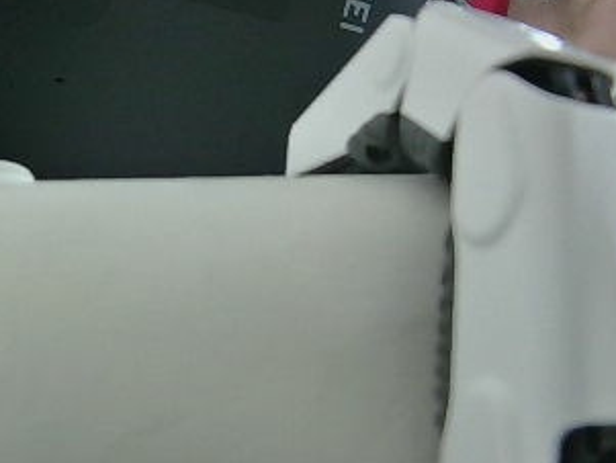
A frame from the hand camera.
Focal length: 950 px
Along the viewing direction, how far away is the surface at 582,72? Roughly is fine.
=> 10 cm
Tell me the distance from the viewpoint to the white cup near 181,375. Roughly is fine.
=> 10 cm
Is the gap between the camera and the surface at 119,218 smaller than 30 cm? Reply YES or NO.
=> YES
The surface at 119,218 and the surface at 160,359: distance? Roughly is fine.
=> 2 cm
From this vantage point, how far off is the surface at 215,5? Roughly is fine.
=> 69 cm
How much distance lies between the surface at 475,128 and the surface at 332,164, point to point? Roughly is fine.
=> 3 cm
